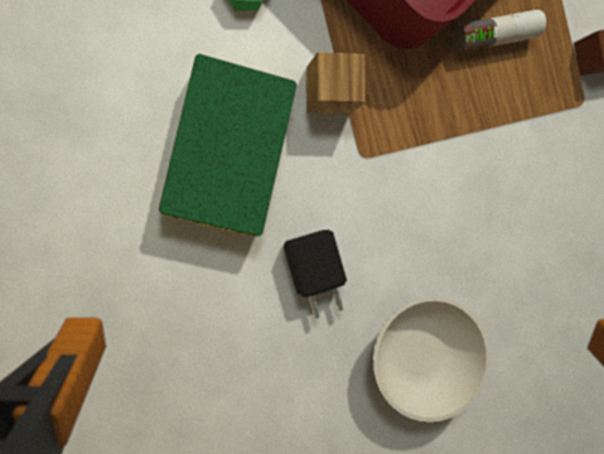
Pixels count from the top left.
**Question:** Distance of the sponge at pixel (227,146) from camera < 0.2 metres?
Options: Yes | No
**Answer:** No

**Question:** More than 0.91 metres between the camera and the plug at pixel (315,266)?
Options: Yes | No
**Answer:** No

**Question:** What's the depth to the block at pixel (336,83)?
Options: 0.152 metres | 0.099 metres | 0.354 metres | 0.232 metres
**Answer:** 0.354 metres

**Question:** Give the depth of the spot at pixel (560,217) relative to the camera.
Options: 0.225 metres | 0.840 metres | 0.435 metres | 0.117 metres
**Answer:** 0.435 metres

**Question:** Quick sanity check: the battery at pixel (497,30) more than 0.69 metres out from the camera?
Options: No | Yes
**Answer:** No

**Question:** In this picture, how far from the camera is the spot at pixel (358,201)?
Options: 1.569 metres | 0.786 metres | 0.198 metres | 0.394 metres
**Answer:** 0.394 metres

